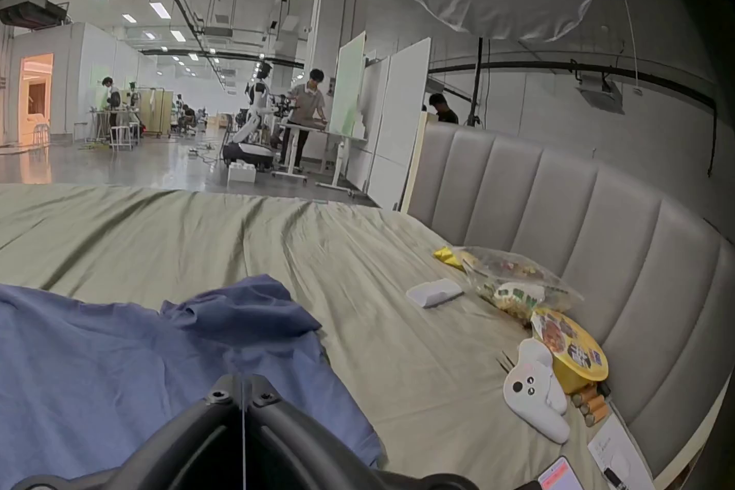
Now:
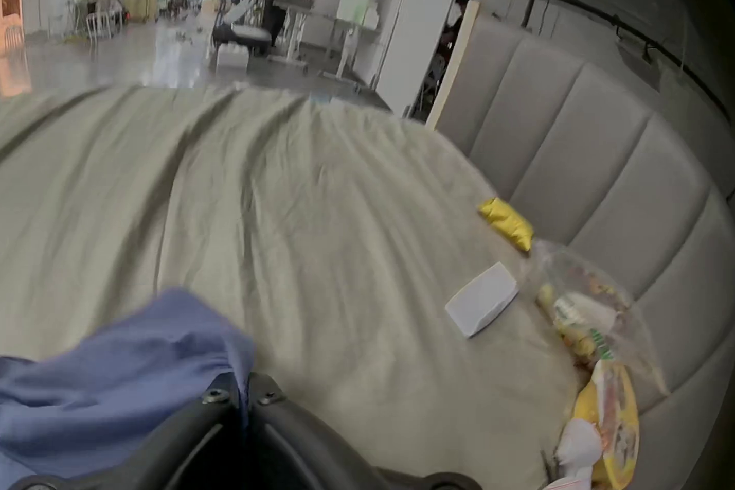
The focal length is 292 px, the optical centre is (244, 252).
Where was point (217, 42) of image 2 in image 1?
[227, 160]
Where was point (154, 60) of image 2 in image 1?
[165, 174]
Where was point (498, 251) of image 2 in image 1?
[447, 274]
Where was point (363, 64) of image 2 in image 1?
[355, 172]
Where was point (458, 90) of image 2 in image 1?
[418, 180]
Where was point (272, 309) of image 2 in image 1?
[309, 292]
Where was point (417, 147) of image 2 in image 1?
[390, 225]
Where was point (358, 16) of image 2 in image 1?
[347, 128]
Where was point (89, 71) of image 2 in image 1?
[109, 178]
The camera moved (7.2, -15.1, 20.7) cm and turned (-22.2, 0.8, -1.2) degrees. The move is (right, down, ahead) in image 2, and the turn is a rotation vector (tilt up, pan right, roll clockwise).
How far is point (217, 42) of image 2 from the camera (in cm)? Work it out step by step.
Match in image 1: (227, 160)
Lens distortion: too large to triangulate
Estimated depth ≈ 291.5 cm
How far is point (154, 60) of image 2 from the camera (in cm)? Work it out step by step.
Match in image 1: (165, 174)
Lens distortion: too large to triangulate
Estimated depth ≈ 271.6 cm
